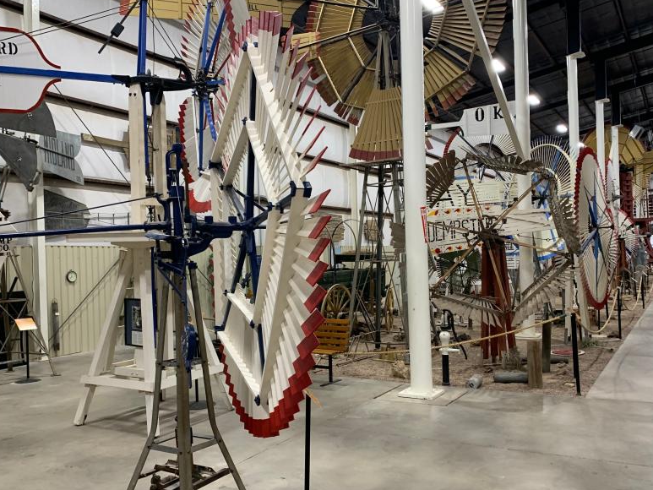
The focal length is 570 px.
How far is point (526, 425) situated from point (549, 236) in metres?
7.78

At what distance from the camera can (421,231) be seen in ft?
17.3

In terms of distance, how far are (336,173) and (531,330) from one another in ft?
29.1

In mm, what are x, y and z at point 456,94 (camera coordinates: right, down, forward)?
(1550, -1794, 6774)

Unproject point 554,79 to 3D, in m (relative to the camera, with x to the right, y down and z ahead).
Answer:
(7.58, -5.48, 18.90)

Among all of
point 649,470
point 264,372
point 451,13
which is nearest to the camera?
point 264,372

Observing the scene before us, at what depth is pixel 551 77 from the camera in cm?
1826

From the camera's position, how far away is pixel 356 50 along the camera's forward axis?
7658mm

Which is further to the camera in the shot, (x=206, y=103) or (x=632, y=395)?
(x=632, y=395)

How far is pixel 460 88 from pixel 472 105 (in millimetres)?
13130

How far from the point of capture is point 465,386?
5.85m

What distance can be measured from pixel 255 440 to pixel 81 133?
683 cm

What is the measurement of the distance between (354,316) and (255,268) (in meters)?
6.15

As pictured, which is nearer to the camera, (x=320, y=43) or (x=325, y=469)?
(x=325, y=469)

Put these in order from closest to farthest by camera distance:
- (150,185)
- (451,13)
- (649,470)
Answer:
(649,470) → (150,185) → (451,13)

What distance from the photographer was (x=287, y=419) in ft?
5.76

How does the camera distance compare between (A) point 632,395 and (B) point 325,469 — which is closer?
(B) point 325,469

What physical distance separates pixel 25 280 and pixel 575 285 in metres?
7.33

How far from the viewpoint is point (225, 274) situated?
271 centimetres

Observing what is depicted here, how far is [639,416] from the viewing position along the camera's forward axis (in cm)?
451

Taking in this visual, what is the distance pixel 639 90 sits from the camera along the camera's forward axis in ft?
72.3

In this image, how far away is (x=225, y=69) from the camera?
2.23 metres

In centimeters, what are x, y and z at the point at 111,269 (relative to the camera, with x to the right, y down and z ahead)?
(-367, 43, 964)
